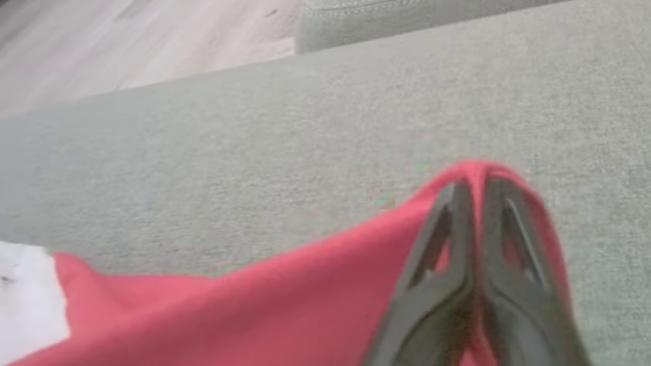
Estimate depth: point (x=285, y=4). (Unit: mm) Format: JSON

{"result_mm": 1459}

depth of point (x=109, y=127) relative to point (x=465, y=48), how much more
(Unit: mm) Format: JSON

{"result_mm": 86}

Determine whether point (x=187, y=108) is positioned at a distance of less than 700 mm from the camera. Format: JSON

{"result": true}

